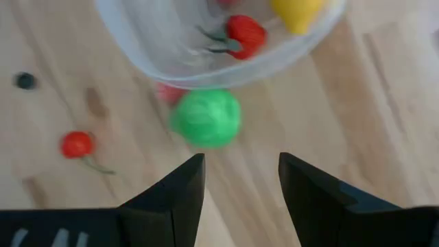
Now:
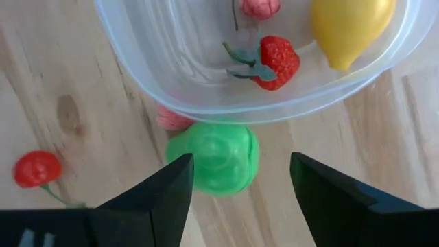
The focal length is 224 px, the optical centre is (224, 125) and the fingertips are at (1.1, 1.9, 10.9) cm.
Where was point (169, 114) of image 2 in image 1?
[164, 88]
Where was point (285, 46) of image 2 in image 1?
[247, 23]
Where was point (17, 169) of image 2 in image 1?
[61, 145]
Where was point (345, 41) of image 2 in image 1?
[296, 10]
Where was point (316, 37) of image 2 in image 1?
[278, 12]
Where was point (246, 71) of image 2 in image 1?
[221, 46]
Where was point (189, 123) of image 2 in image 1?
[181, 93]
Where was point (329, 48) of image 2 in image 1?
[288, 18]
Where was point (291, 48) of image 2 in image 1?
[256, 23]
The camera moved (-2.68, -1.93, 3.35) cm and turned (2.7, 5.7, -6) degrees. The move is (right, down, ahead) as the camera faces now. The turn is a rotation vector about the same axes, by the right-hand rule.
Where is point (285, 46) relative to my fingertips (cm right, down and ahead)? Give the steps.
Match in image 1: (247, 23)
Lens distortion: small
Without the rotation = (247, 23) rotated by (-2.7, -5.7, 6) degrees = (234, 38)
Shift in x = 234 - 285 = -51 px
Pixels from centre = 234 - 224 = 10 px
Depth = (focal length · move right - pixels from centre · move ahead) / shift = (224 · (-2.68) - 10 · 3.35) / (-51) = (-600.32 - 33.5) / (-51) = -633.82 / (-51) = 12.4 cm
Right of the camera = (x - centre x) · depth / focal length = (285 - 224) · 12.4 / 224 = 3.4 cm
Down from the camera = (y - centre y) · depth / focal length = (46 - 125) · 12.4 / 224 = -4.4 cm
Offset = (right, down, depth) - fingertips = (3.4, -4.4, 12.4) - (1.1, 1.9, 10.9) = (2.3, -6.3, 1.5) cm
Between the fingers? no
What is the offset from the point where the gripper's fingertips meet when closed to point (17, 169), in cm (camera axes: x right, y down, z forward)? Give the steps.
Match in image 1: (61, 145)
Lens distortion: small
Without the rotation = (61, 145) rotated by (-2.7, -5.7, 6) degrees = (21, 138)
Shift in y = 138 - 169 = -31 px
Pixels from centre = 138 - 125 = 13 px
Depth = (focal length · move down - pixels from centre · move ahead) / shift = (224 · (-1.93) - 13 · 3.35) / (-31) = (-432.32 - 43.55) / (-31) = -475.87 / (-31) = 15.4 cm
Right of the camera ≈ -14.4 cm
Down from the camera ≈ 3.1 cm
Offset = (right, down, depth) - fingertips = (-14.4, 3.1, 15.4) - (1.1, 1.9, 10.9) = (-15.5, 1.2, 4.5) cm
Between the fingers? no
